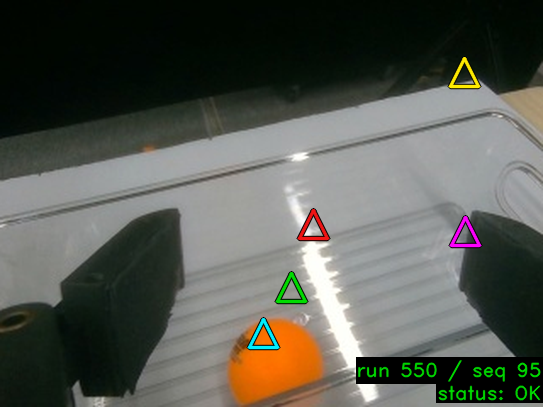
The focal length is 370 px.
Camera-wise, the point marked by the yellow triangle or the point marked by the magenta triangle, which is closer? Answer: the point marked by the magenta triangle
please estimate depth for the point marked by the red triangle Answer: 8.9 inches
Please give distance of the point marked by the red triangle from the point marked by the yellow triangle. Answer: 53.0 inches
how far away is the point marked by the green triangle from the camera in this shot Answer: 8.1 inches
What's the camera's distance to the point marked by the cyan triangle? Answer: 5.9 inches
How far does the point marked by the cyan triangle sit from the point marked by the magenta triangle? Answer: 5.8 inches
